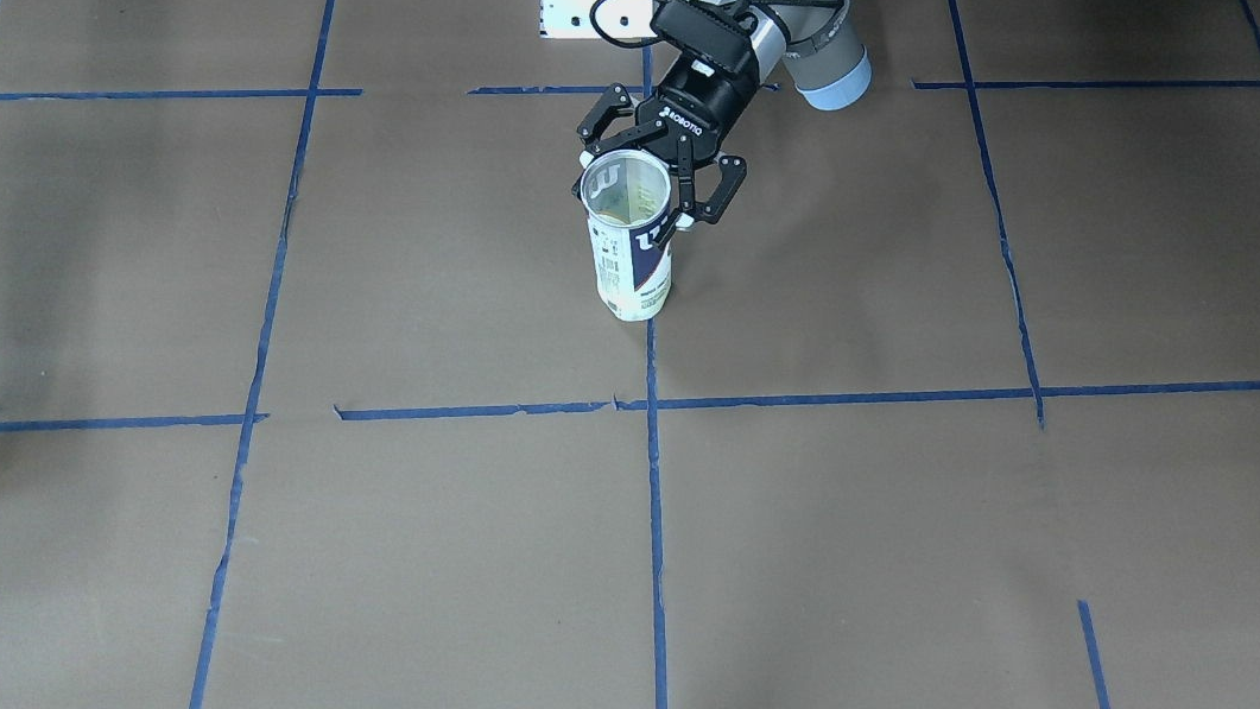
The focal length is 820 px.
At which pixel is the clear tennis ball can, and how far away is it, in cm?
(626, 192), 76.4 cm
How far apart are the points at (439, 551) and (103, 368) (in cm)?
39.6
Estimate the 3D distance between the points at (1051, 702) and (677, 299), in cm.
51.6
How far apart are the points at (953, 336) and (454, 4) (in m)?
0.729
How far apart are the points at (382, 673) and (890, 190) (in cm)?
71.8
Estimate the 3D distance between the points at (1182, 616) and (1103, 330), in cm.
29.1
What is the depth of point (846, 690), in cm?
73.2
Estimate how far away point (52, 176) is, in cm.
90.8
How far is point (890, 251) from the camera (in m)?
0.920
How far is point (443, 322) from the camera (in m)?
0.860
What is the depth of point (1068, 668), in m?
0.745
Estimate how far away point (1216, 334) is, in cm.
89.3
